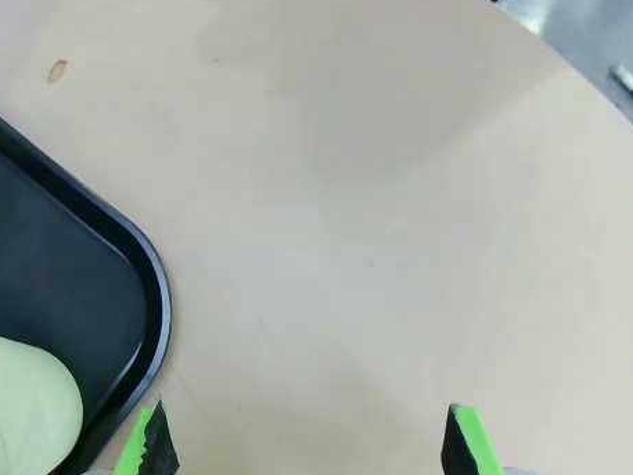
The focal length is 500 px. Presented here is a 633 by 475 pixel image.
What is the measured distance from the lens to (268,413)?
9.41 inches

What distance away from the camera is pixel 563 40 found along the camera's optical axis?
58.33 inches

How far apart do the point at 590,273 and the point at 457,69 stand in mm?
156

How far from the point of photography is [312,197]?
270 millimetres

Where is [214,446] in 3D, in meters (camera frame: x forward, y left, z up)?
(0.231, 0.051, -0.103)

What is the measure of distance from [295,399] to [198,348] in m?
0.055

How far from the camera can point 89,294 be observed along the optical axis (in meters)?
0.235

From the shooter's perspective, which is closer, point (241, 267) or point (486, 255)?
point (241, 267)

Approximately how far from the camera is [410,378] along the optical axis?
0.255 m

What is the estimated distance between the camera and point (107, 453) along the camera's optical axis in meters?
0.220

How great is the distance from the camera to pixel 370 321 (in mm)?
259

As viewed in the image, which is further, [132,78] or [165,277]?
[132,78]

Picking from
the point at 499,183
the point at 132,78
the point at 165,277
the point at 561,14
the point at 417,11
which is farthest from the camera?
the point at 561,14

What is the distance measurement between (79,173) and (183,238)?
0.070 m

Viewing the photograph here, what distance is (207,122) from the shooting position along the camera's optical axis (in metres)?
0.271

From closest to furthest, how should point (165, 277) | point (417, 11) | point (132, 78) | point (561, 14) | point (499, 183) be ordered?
1. point (165, 277)
2. point (132, 78)
3. point (499, 183)
4. point (417, 11)
5. point (561, 14)

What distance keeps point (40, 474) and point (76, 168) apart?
161mm

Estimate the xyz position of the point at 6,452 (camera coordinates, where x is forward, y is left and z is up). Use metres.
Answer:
(0.121, 0.093, -0.063)

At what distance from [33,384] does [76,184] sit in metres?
0.112

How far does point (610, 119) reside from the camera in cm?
32.5

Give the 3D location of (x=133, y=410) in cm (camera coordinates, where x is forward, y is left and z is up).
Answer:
(22.8, 9.1, -8.5)

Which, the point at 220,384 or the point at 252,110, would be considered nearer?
the point at 220,384

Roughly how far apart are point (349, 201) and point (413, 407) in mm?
116
